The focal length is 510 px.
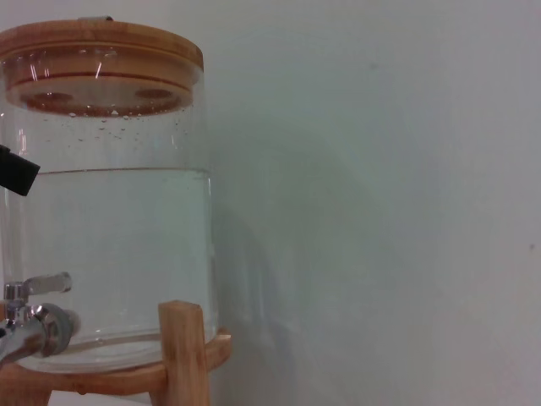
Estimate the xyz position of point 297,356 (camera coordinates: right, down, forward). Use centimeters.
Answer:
(1.9, 13.8, 46.8)

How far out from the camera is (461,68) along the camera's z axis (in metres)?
0.391

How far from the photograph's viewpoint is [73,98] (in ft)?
1.097

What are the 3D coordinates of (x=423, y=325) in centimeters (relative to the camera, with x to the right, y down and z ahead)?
(11.7, 9.6, 41.1)

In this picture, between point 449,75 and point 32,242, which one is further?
point 449,75

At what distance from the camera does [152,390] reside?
32.7cm

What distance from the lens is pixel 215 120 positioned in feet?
1.649

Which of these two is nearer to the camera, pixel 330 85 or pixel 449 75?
pixel 449 75

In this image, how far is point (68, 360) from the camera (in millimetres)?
335

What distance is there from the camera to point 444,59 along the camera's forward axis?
397 mm

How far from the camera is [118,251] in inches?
13.43

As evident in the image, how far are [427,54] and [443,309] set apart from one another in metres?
0.200

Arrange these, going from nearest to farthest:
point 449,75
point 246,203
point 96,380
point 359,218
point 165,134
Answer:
point 96,380 → point 165,134 → point 449,75 → point 359,218 → point 246,203

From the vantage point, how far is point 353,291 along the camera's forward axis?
439 millimetres

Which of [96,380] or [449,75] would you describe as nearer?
[96,380]

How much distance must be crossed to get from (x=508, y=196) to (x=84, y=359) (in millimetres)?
316

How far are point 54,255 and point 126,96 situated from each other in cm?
11.4

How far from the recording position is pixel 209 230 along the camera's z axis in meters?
0.388

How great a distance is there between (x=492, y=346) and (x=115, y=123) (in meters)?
0.316

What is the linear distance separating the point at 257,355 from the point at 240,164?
0.183 metres

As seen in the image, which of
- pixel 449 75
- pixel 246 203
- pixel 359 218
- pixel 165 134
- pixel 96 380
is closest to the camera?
pixel 96 380

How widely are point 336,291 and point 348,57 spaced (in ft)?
0.657

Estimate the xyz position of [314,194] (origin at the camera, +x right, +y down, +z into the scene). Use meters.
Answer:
(0.034, -0.009, 0.452)
